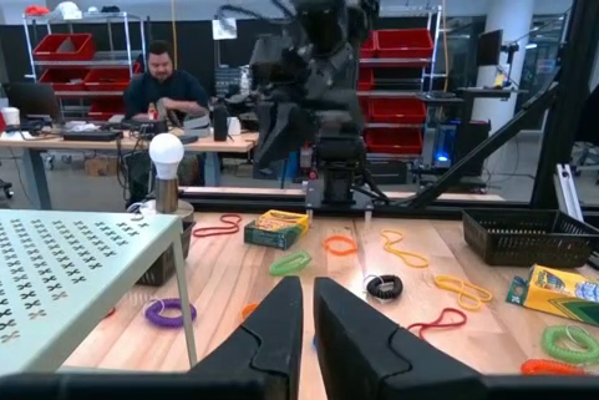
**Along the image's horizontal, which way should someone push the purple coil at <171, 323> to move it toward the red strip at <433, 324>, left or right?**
right

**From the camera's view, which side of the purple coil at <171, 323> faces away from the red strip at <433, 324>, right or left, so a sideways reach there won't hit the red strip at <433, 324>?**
left

